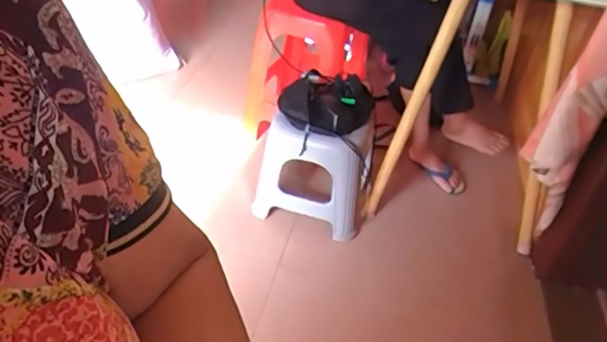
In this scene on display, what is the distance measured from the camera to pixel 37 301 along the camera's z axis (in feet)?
0.637

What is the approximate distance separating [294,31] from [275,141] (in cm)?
40.8

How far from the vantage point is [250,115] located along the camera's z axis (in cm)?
173.7

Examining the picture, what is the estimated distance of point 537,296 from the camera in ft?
4.632

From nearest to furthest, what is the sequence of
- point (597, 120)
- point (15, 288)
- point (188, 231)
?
point (15, 288)
point (188, 231)
point (597, 120)

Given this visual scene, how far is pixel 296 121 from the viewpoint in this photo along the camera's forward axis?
131.3cm

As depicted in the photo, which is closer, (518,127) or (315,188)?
(315,188)

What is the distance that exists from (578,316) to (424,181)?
603mm

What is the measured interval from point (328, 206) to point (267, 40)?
565 mm

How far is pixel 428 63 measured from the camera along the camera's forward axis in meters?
1.374

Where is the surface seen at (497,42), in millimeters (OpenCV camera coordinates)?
(832, -550, 2185)

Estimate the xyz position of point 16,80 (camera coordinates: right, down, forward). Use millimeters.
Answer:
(-110, -35, 195)

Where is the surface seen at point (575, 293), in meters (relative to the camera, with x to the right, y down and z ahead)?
(0.783, 0.353, 1.465)

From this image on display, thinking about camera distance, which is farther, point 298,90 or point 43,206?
point 298,90

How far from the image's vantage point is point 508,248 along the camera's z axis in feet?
4.924

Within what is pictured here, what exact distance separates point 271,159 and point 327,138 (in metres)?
0.197

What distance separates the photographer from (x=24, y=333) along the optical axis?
0.191 metres

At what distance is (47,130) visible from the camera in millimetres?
204

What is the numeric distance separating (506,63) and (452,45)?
756 mm

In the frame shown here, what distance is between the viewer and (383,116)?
202.9cm

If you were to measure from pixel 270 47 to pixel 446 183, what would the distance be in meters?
0.729

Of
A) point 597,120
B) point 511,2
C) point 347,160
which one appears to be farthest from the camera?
point 511,2
